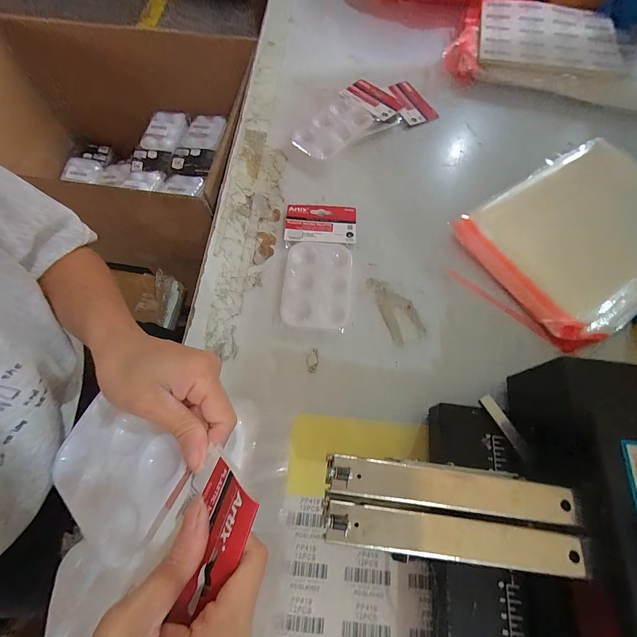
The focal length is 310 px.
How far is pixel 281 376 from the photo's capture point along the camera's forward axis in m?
0.36

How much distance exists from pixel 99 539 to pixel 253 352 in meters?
0.21

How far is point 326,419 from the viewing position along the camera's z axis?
348 millimetres

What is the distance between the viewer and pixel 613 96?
51.4 cm

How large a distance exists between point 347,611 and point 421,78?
30.86 inches

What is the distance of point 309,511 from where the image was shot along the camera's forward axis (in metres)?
0.32

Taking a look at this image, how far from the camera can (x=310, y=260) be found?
0.42 metres

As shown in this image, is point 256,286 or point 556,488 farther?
point 256,286

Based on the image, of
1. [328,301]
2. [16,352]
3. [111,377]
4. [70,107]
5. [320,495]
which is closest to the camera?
[111,377]

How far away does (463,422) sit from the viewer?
30.7 cm

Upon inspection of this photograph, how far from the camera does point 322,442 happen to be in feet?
1.11

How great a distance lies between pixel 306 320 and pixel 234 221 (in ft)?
0.64

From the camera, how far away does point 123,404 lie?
0.20 metres

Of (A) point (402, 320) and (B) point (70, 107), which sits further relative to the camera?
(B) point (70, 107)

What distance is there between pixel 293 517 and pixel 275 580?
0.173 feet

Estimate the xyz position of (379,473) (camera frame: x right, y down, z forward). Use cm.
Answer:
(4.5, 11.3, 22.7)

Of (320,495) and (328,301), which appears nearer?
(320,495)

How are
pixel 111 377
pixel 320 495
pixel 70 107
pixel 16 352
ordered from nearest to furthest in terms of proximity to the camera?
pixel 111 377 < pixel 16 352 < pixel 320 495 < pixel 70 107

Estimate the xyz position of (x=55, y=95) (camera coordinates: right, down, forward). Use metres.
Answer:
(-0.692, -0.587, 0.818)

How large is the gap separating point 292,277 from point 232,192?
0.612 feet

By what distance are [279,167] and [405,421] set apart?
0.42 metres

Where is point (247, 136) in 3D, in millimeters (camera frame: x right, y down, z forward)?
(-119, -305, 520)

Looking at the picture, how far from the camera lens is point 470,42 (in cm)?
55.7
